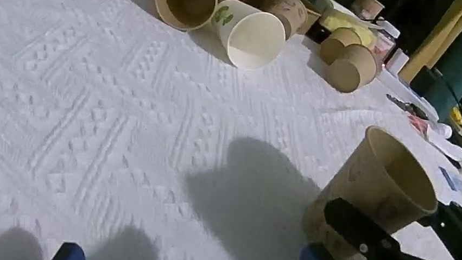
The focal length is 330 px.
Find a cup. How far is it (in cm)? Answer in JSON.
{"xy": [250, 33], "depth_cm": 35.1}
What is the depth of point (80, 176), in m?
0.18
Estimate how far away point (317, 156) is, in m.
0.32
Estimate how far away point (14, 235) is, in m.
0.14
